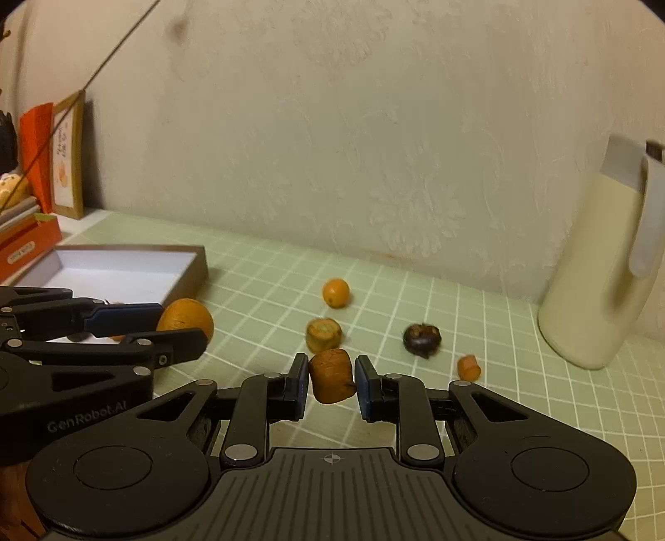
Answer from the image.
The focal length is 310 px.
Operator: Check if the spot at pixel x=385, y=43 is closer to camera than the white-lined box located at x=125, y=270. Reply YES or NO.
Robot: YES
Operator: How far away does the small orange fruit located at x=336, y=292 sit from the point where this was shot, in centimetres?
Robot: 35.2 cm or so.
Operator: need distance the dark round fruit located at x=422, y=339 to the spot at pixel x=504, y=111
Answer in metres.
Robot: Around 0.301 m, point to point.
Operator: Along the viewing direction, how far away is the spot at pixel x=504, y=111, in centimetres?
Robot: The spot at pixel x=504, y=111 sits about 30.1 cm away.
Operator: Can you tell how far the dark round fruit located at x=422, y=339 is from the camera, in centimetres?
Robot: It's about 29.6 cm away.
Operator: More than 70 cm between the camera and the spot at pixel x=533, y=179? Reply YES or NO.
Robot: NO
